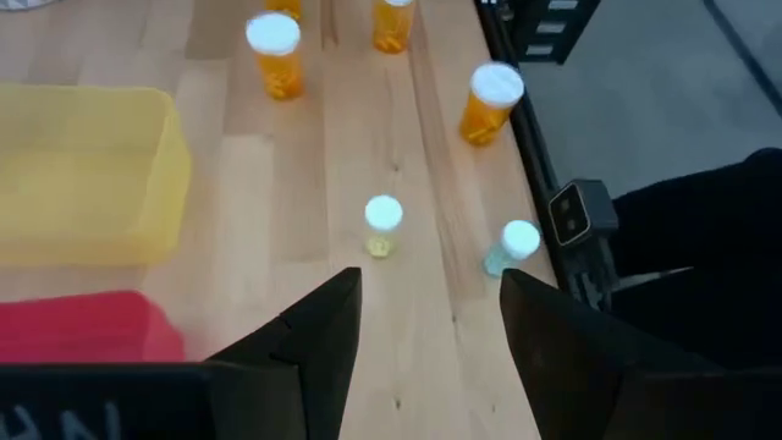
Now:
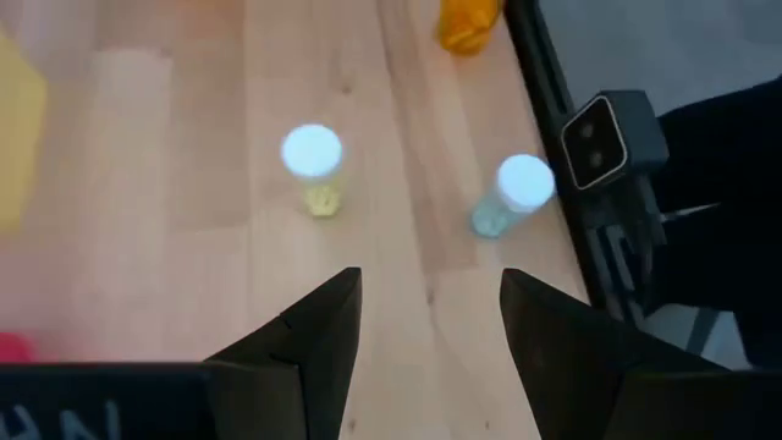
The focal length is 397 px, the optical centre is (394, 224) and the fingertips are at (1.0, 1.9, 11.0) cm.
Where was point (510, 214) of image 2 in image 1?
[510, 260]
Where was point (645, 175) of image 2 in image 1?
[605, 237]
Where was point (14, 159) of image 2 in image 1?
[175, 207]
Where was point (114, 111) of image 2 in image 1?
[234, 178]
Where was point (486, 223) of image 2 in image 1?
[494, 266]
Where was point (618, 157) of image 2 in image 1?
[585, 224]
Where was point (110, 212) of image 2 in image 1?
[233, 245]
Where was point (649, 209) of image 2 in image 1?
[607, 260]
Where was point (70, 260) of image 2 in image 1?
[206, 277]
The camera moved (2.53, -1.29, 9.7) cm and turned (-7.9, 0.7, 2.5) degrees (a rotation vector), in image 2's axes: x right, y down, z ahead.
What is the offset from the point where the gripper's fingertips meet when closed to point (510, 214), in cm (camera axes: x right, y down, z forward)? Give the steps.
In image 1: (510, 260)
Lens distortion: small, but the point shifts too little to triangulate reliably
Depth by eye ≈ 19.8 cm
Right of the camera = (x - centre x) × depth / focal length = (510 - 394) × 19.8 / 397 = 5.8 cm
Down from the camera = (y - centre y) × depth / focal length = (214 - 224) × 19.8 / 397 = -0.5 cm
From the fingertips = (right, down, depth) - fingertips = (5.8, -0.5, 19.8) - (1.0, 1.9, 11.0) = (4.8, -2.4, 8.8) cm
Between the fingers? no
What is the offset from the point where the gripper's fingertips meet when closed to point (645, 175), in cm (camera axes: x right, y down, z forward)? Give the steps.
In image 1: (605, 237)
Lens distortion: small
Corrected for the turn = (605, 237) rotated by (7.9, -0.7, -2.5) degrees = (599, 173)
Parallax in x = 599 - 645 = -46 px
Pixels from centre = 599 - 394 = 205 px
Depth = (focal length × move right - pixels from centre × move ahead) / parallax = (397 × 2.53 - 205 × 9.7) / (-46) = (1004.41 - 1988.5) / (-46) = -984.09 / (-46) = 21.4 cm
Right of the camera ≈ 13.7 cm
Down from the camera ≈ -2.7 cm
From the fingertips = (right, down, depth) - fingertips = (13.7, -2.7, 21.4) - (1.0, 1.9, 11.0) = (12.7, -4.6, 10.4) cm
Between the fingers? no
